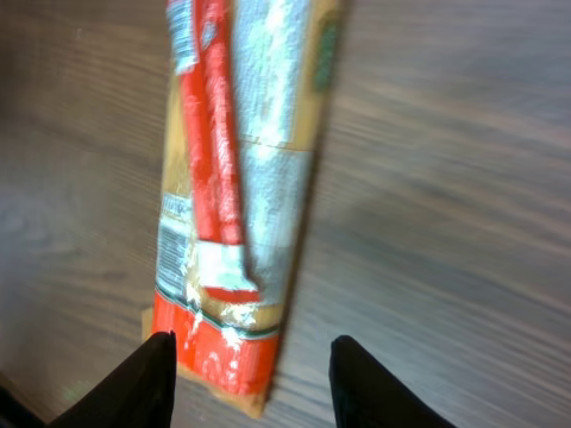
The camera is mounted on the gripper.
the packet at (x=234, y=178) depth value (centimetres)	17.9
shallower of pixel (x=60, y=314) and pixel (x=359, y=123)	pixel (x=359, y=123)
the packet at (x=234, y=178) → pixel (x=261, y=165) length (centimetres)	1.4
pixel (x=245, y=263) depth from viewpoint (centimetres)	19.1
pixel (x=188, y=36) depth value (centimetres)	17.1
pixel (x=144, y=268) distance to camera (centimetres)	26.6
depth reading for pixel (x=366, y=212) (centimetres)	19.8
